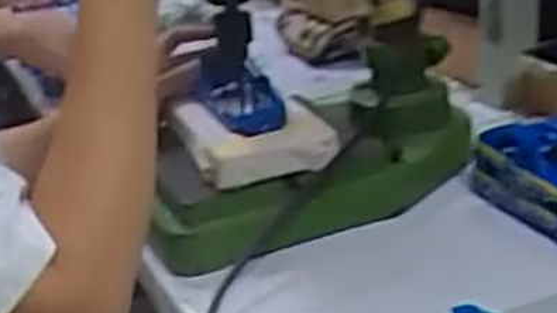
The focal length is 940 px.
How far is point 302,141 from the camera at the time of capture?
73.8cm

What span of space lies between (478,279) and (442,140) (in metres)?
0.22

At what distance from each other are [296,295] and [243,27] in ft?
0.92

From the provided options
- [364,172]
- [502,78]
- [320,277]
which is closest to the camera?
[320,277]

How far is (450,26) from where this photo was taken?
3.594ft

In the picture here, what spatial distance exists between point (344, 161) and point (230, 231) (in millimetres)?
112

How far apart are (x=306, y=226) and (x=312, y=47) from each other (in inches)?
20.88

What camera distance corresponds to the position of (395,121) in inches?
32.31

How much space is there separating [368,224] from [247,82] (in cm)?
17.7

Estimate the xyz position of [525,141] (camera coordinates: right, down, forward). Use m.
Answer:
(0.199, -0.012, 0.765)

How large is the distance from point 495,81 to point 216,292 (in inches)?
18.40

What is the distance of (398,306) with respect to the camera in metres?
0.63

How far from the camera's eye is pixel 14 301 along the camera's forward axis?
0.50 meters

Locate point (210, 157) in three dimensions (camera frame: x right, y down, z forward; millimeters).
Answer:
(-51, 1, 709)

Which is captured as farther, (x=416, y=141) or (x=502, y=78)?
(x=502, y=78)

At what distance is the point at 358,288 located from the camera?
64.4cm

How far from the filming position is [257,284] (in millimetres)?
686

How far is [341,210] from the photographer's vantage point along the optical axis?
747mm

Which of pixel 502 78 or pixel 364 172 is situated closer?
pixel 364 172

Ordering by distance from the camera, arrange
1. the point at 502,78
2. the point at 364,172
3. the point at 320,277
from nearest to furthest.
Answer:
the point at 320,277, the point at 364,172, the point at 502,78

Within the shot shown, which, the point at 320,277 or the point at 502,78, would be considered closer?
the point at 320,277

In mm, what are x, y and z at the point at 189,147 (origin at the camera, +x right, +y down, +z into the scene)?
(-72, -7, 769)

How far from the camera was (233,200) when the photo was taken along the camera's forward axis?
0.71m
